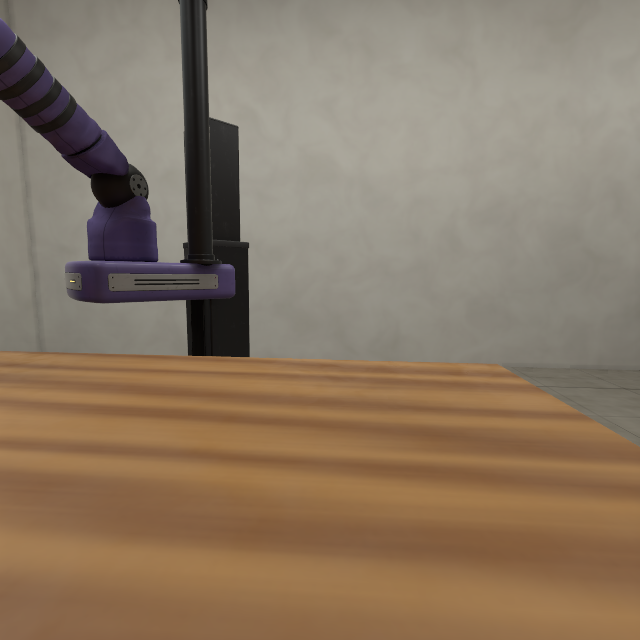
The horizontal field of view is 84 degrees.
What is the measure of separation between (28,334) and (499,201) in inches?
187.18

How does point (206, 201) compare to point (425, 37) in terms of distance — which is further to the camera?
point (425, 37)

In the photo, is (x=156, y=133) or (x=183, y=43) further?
(x=156, y=133)

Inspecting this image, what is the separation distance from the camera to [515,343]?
3.419 metres

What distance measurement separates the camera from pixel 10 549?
0.426 ft

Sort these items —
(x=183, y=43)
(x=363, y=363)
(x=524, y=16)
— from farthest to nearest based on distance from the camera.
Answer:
(x=524, y=16)
(x=183, y=43)
(x=363, y=363)

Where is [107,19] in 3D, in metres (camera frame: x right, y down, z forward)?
(-1.946, -2.752, 3.240)

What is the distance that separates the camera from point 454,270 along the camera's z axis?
11.026ft

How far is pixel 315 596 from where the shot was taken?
4.43 inches

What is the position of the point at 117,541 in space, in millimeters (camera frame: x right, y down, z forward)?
(-77, 84, 134)

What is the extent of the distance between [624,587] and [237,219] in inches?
37.48

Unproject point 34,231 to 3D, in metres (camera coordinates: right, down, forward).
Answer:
(-2.859, -0.886, 3.543)

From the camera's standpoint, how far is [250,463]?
19.0cm

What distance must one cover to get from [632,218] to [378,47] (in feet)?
9.056

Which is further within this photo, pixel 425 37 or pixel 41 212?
pixel 41 212

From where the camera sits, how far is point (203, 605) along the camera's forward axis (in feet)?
0.358

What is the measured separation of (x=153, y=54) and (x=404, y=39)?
2283 mm

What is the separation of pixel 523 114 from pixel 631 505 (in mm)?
3921

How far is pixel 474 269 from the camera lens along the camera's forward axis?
3.349 m

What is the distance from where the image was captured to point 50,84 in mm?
614

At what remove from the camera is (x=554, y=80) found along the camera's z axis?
3.098 m

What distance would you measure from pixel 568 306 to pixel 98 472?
158.10 inches

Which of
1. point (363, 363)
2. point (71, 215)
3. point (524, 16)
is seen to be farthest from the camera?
point (71, 215)
